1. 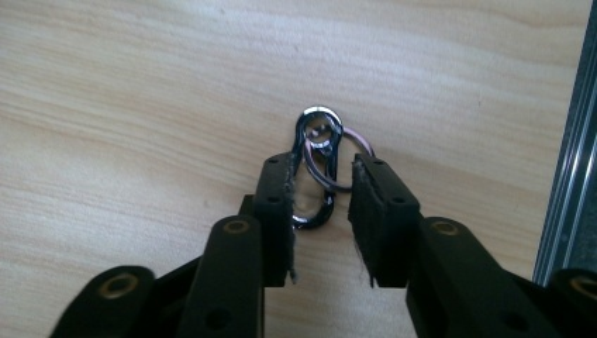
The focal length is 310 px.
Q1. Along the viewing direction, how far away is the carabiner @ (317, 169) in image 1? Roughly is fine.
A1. 0.12 m.

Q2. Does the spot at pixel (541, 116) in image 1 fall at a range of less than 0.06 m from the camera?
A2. No.

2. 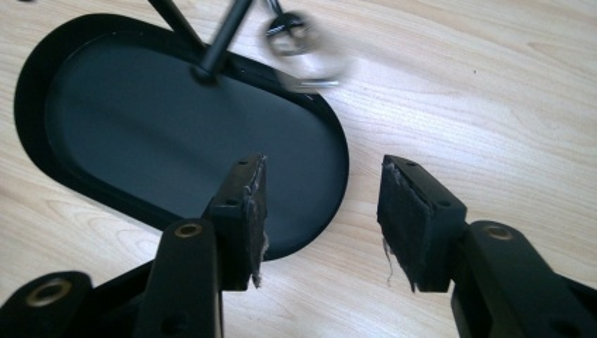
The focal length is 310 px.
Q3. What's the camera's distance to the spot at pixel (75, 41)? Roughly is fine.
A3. 0.28 m.

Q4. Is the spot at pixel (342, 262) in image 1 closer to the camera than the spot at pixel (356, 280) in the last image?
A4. Yes.

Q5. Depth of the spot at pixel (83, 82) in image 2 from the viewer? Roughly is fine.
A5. 0.29 m.

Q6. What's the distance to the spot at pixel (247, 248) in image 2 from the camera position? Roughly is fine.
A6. 0.08 m.

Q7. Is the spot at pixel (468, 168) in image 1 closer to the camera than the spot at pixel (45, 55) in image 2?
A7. Yes.

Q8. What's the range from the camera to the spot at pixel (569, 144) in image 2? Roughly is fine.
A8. 0.25 m.

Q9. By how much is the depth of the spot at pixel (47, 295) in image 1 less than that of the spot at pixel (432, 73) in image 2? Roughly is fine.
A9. 0.15 m.

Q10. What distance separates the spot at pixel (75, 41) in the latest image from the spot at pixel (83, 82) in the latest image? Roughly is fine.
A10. 0.04 m.

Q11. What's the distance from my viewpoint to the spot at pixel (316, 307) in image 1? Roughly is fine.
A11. 0.12 m.

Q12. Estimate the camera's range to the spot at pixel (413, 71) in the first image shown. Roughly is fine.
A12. 0.13 m.

